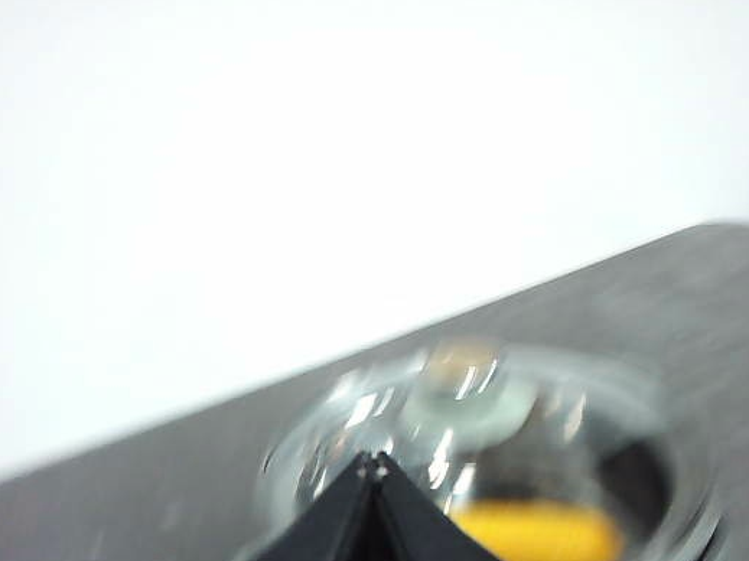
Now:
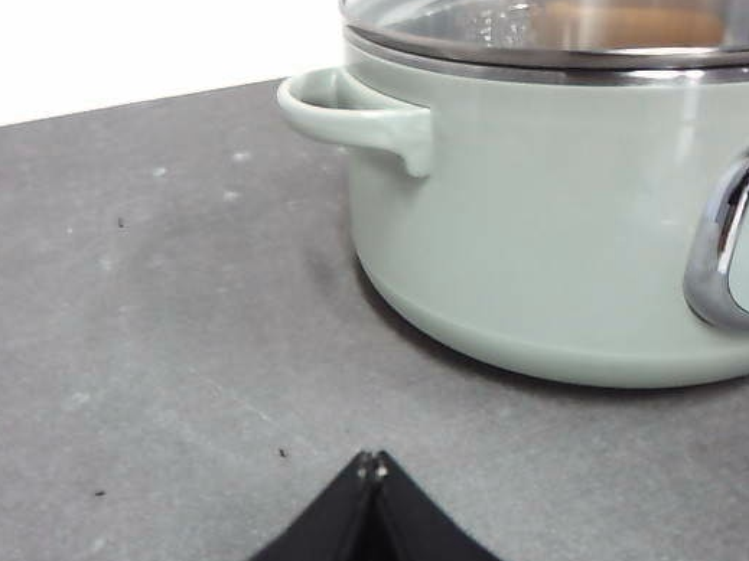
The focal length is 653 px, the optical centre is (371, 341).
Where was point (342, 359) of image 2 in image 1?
out of view
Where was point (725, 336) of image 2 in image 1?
out of view
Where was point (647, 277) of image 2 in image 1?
out of view
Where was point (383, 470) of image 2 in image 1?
on the gripper
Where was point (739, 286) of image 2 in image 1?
out of view
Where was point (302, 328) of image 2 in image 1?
out of view
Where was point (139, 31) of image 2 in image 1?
[58, 390]
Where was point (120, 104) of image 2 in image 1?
[42, 455]
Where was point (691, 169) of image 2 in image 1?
out of view
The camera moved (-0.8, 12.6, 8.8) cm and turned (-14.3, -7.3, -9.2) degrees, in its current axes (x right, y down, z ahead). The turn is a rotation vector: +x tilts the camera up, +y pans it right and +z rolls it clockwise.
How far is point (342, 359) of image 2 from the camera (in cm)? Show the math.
Match in image 1: out of view, so can't triangulate
Depth by eye: about 31.1 cm
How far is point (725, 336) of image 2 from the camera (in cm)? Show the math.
Match in image 1: out of view, so can't triangulate
Depth by eye: about 23.2 cm
